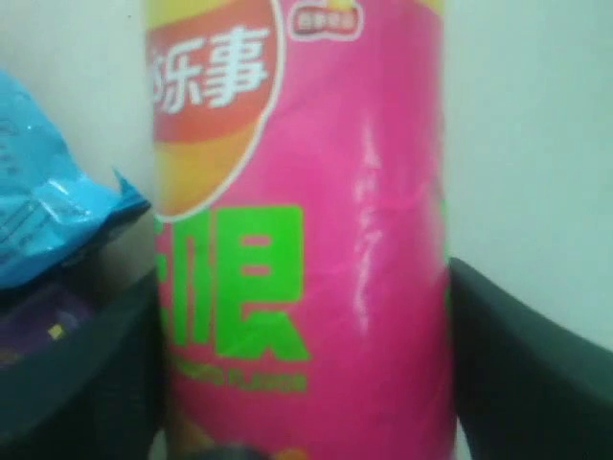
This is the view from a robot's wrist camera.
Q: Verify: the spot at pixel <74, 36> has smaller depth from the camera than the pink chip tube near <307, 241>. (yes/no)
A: no
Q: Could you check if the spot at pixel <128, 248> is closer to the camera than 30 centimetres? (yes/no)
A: yes
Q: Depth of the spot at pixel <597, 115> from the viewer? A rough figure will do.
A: 13 centimetres, roughly.
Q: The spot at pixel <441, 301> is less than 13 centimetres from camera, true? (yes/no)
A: yes
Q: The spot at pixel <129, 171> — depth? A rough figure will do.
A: The spot at pixel <129, 171> sits about 15 centimetres away.
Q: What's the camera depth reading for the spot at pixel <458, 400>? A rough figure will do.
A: Estimated at 6 centimetres.
